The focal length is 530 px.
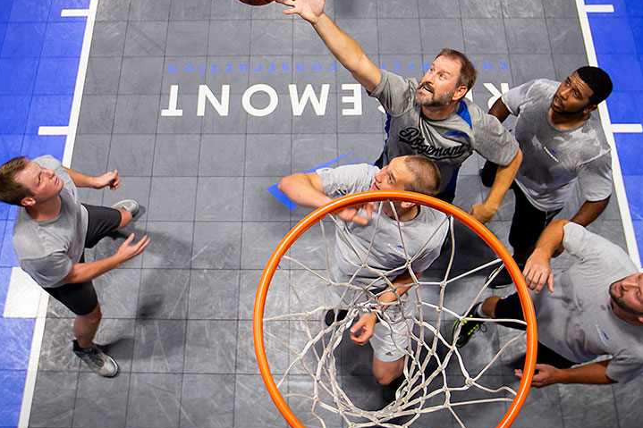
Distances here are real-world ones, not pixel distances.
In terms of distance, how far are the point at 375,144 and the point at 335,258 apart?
1690mm

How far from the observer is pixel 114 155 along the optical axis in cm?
486

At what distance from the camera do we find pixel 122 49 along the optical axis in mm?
5288

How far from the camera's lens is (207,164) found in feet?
15.8

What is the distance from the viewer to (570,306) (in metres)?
3.20

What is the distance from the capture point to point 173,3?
5.48 metres

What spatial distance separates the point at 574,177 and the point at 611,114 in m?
1.88

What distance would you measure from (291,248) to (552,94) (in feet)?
7.54

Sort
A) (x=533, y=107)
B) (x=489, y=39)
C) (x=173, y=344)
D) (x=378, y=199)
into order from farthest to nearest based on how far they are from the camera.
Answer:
1. (x=489, y=39)
2. (x=173, y=344)
3. (x=533, y=107)
4. (x=378, y=199)

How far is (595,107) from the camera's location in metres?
3.29

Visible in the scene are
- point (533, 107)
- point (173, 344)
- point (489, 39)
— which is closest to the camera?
point (533, 107)

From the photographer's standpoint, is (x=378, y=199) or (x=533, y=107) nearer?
(x=378, y=199)

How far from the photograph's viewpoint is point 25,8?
555 cm

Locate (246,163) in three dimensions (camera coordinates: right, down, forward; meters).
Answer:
(-0.68, -0.46, 4.82)

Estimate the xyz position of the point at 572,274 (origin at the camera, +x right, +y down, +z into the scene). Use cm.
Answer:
(151, 36, 320)

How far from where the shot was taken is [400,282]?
3.53 m

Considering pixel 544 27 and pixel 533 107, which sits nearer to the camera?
pixel 533 107

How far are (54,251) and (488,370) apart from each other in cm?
318

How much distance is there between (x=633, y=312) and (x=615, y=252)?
423mm

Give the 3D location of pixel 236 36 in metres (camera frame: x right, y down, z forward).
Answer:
(-0.86, -1.80, 5.32)

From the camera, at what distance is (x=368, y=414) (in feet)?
11.0

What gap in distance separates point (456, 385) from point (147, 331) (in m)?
2.44
